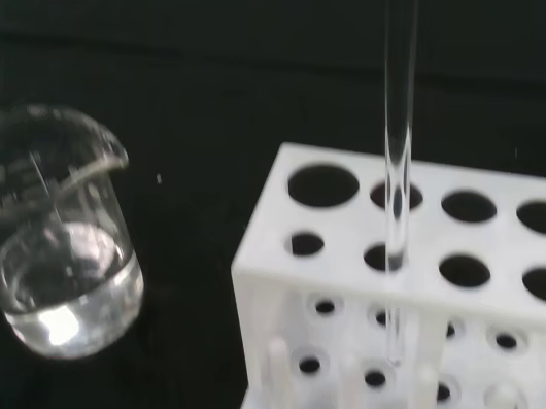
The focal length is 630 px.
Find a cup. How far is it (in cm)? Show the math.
Pixel: (57, 237)
Opposite edges: (63, 107), (63, 358)
Size in the image = 358 - 107 = 251 px
Physical size ≈ 11.7 cm
Depth = focal length · physical size / size in the image = 630 · 11.7 / 251 = 29.4 cm
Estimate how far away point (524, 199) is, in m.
0.249
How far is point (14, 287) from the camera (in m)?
0.279
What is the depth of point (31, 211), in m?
0.244
